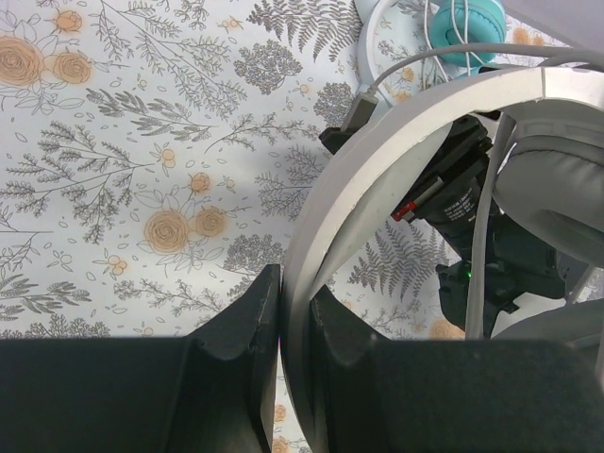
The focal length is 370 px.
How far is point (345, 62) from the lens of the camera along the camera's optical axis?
1.396 feet

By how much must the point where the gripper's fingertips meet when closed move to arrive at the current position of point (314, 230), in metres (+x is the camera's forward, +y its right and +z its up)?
(-0.038, 0.007, 0.018)

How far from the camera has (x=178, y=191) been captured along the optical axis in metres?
0.349

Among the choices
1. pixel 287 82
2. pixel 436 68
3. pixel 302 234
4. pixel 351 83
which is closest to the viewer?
pixel 302 234

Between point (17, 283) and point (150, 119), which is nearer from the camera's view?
point (17, 283)

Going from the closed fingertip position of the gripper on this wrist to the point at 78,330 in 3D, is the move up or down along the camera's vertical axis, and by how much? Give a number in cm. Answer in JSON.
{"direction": "down", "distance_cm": 6.9}

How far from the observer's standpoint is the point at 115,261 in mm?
327

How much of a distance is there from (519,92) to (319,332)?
92 millimetres

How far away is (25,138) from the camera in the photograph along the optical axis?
0.300 metres

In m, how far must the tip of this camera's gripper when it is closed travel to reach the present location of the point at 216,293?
0.231

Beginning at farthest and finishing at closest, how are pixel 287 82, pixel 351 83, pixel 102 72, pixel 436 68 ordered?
pixel 436 68
pixel 351 83
pixel 287 82
pixel 102 72

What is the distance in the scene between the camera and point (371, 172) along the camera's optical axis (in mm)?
108

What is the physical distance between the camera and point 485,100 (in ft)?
0.354

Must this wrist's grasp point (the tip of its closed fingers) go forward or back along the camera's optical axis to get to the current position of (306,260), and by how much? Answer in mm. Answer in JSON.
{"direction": "back", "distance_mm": 39}

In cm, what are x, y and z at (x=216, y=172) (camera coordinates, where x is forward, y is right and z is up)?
(36.4, -7.7, 5.7)

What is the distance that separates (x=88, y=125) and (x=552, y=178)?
1.108 feet

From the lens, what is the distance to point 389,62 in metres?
0.450

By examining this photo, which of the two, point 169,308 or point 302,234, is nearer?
point 302,234

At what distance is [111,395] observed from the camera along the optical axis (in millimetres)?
30

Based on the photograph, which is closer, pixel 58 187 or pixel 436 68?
pixel 58 187

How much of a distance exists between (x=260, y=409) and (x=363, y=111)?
262 millimetres

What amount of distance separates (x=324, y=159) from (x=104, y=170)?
22.1 centimetres

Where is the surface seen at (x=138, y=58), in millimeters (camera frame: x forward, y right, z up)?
(335, -143, 156)

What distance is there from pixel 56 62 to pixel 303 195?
25.3 cm

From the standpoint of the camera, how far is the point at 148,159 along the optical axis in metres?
0.338

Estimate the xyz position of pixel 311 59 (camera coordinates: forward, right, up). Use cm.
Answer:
(40.7, 1.9, 18.8)

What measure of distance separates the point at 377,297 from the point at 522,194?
303 mm
